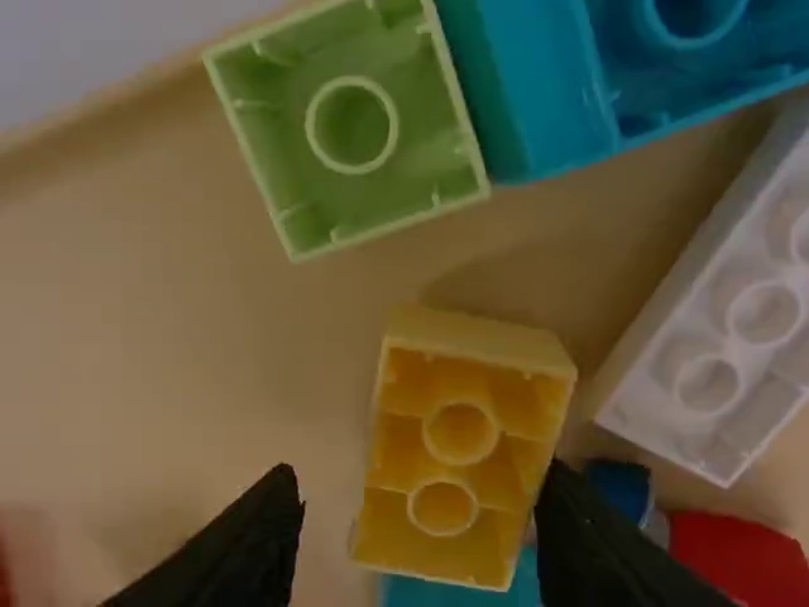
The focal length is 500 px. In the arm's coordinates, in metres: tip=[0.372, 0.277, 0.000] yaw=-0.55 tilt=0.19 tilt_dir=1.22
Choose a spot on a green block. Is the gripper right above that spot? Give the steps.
Green block: at (352, 127)
Going straight down, the gripper lands at: (417, 487)
Offset right in the picture ≈ -0.010 m
Offset up in the picture ≈ 0.066 m
Picture right, in the arm's axes = (cos(yaw), sin(yaw)) = (cos(-0.55), sin(-0.55)) = (0.853, -0.523)
Picture up, in the arm's axes = (-sin(yaw), cos(yaw)) = (0.523, 0.853)
Move = offset right × picture right + offset up × picture up = -0.010 × (0.853, -0.523) + 0.066 × (0.523, 0.853) = (0.026, 0.062) m
Goal = tip + move = (0.372, 0.277) + (0.026, 0.062) = (0.398, 0.339) m
Length of the move = √(0.026² + 0.062²) = 0.067 m
Lined up (within 0.02 m)? 0.067 ≥ 0.02, so no
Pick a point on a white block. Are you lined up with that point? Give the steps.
White block: at (733, 340)
Going straight down, the gripper lands at: (417, 487)
Offset right in the picture ≈ 0.057 m
Offset up in the picture ≈ 0.029 m
Picture right, in the arm's axes = (cos(yaw), sin(yaw)) = (cos(-0.55), sin(-0.55)) = (0.853, -0.523)
Picture up, in the arm's axes = (-sin(yaw), cos(yaw)) = (0.523, 0.853)
Move = offset right × picture right + offset up × picture up = 0.057 × (0.853, -0.523) + 0.029 × (0.523, 0.853) = (0.064, -0.005) m
Goal = tip + move = (0.372, 0.277) + (0.064, -0.005) = (0.436, 0.272) m
Length of the move = √(0.064² + (-0.005)²) = 0.064 m
Lined up (within 0.02 m)? 0.064 ≥ 0.02, so no
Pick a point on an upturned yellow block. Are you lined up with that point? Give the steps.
Upturned yellow block: at (462, 433)
Going straight down, the gripper lands at: (417, 487)
Offset right in the picture ≈ 0.008 m
Offset up in the picture ≈ 0.014 m
Picture right, in the arm's axes = (cos(yaw), sin(yaw)) = (cos(-0.55), sin(-0.55)) = (0.853, -0.523)
Picture up, in the arm's axes = (-sin(yaw), cos(yaw)) = (0.523, 0.853)
Move = offset right × picture right + offset up × picture up = 0.008 × (0.853, -0.523) + 0.014 × (0.523, 0.853) = (0.014, 0.008) m
Goal = tip + move = (0.372, 0.277) + (0.014, 0.008) = (0.386, 0.285) m
Length of the move = √(0.014² + 0.008²) = 0.016 m
Lined up (within 0.02 m)? 0.016 < 0.02, so yes
